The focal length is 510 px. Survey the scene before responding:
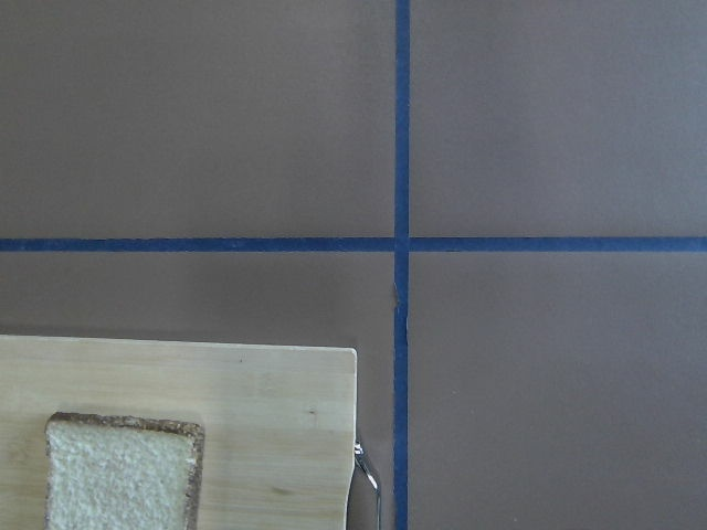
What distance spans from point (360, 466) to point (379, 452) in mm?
16

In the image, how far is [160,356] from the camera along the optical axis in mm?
368

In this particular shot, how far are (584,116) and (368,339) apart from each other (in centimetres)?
22.2

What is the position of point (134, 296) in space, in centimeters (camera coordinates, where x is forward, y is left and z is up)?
(38.3, 16.5, -2.5)

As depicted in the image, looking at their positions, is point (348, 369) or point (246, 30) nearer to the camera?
point (348, 369)

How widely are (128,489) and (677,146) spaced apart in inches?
17.82

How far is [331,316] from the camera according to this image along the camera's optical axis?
1.218ft

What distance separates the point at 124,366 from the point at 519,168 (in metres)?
0.318

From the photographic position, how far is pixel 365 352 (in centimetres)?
36.8

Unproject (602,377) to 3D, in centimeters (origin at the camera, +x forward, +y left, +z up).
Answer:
(35.6, -17.3, -7.9)

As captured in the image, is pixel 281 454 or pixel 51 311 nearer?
pixel 281 454

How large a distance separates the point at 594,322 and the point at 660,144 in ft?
0.440

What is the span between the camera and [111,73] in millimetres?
391

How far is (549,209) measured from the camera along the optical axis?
362 mm

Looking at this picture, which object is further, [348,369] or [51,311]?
[51,311]

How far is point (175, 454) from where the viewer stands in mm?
351

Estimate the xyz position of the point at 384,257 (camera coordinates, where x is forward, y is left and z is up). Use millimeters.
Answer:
(370, -22, 4)

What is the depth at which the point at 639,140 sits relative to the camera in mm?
360

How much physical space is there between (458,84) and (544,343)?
196 mm

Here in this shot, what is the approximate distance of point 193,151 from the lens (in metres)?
0.384

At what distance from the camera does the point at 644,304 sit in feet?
1.165
